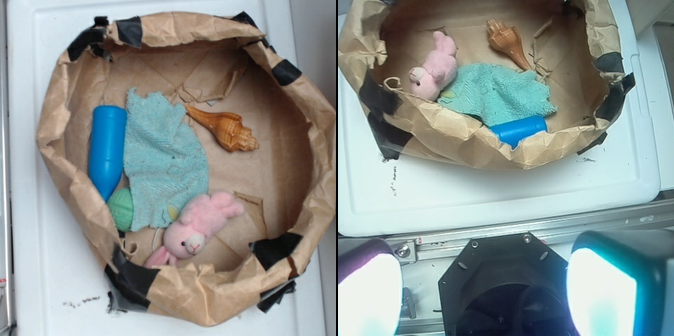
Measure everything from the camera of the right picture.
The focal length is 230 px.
Relative to the camera, the shell at (507, 41) sits at a depth of 0.287 meters.
In this image, the depth of the surface at (642, 51) is roughly 0.327 meters.
Measured from the camera, the surface at (378, 56) is 0.192 meters away.
